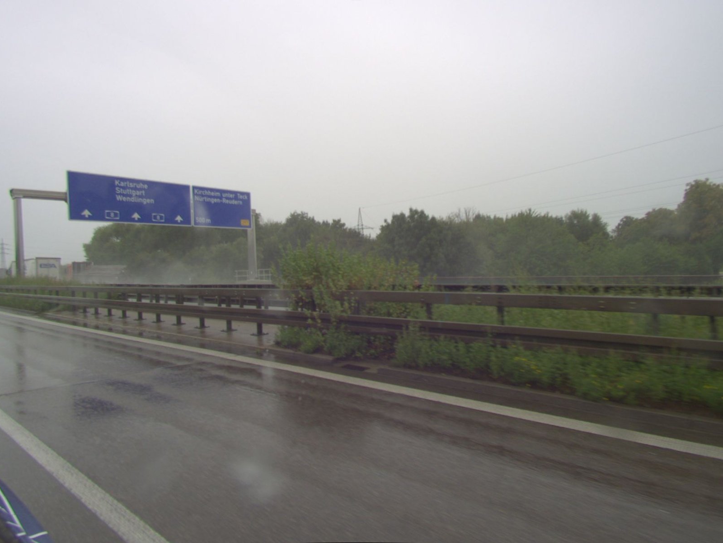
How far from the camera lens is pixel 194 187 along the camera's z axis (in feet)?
138

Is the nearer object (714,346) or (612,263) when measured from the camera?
(714,346)

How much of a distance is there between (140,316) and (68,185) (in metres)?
26.0

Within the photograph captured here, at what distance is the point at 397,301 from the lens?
7755 mm

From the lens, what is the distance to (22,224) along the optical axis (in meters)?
32.9

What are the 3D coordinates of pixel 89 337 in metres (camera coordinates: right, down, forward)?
(-7.05, 1.67, 11.67)

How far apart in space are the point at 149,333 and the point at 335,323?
21.7 feet

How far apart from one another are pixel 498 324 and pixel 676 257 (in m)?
73.9

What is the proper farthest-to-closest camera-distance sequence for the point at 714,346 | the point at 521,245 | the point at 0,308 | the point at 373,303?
the point at 521,245
the point at 0,308
the point at 373,303
the point at 714,346

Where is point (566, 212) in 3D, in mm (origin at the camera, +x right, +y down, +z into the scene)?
(36416, -10061, 80104)

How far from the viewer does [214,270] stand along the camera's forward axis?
68913 mm

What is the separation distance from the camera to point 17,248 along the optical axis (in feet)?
106

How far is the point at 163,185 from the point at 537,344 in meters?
40.3

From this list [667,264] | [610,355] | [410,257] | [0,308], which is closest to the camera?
[610,355]

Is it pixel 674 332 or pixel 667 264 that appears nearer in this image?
pixel 674 332

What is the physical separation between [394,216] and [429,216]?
14.6ft

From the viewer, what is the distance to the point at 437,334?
690 cm

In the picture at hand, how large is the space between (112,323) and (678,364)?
1519 cm

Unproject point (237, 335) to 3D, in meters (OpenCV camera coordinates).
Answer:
(-2.90, 1.46, 10.57)

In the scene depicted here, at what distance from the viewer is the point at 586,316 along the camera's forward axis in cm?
669

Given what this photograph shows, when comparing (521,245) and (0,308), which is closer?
(0,308)

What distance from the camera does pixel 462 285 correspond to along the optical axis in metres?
9.53

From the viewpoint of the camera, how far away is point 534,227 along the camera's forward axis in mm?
48146
